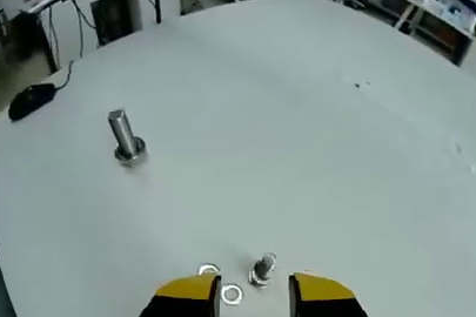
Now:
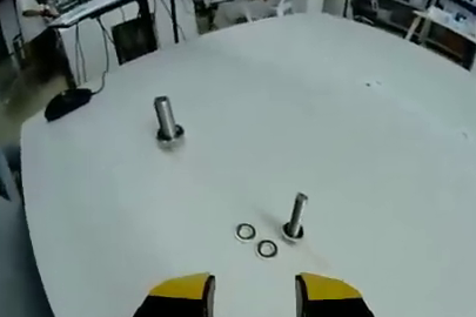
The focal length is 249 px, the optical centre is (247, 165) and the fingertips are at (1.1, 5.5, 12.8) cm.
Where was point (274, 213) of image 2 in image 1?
[241, 250]
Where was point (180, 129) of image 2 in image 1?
[141, 144]
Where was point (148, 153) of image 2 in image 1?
[107, 170]
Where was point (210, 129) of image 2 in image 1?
[176, 139]
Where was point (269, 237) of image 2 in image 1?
[235, 280]
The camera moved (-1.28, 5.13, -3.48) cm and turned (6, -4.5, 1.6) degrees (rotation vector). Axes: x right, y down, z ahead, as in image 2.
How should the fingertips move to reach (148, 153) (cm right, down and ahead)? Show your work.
Same point in image 1: (107, 170)
Lens distortion: significant, but it mostly cancels in the depth
Without the rotation = (107, 170) rotated by (-6, 4.5, -1.6) degrees = (131, 199)
Shift in y = 199 − 153 = 46 px
Pixels from centre = 199 − 165 = 34 px
Depth = (focal length × move down − pixels from centre × move ahead) ÷ shift = (249 × 5.13 − 34 × (-3.48)) ÷ 46 = (1277.37 − (-118.32)) ÷ 46 = 1395.69 ÷ 46 = 30.3 cm
Right of the camera ≈ -12.8 cm
Down from the camera ≈ -1.6 cm
Offset = (right, down, depth) − fingertips = (-12.8, -1.6, 30.3) − (1.1, 5.5, 12.8) = (-13.9, -7.1, 17.5) cm
Between the fingers? no
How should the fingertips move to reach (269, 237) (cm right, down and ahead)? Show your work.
Same point in image 1: (235, 280)
Lens distortion: too large to triangulate
Depth ≈ 22.0 cm
Right of the camera ≈ 2.1 cm
Down from the camera ≈ 6.5 cm
Offset = (right, down, depth) − fingertips = (2.1, 6.5, 22.0) − (1.1, 5.5, 12.8) = (1.0, 1.0, 9.2) cm
Between the fingers? no
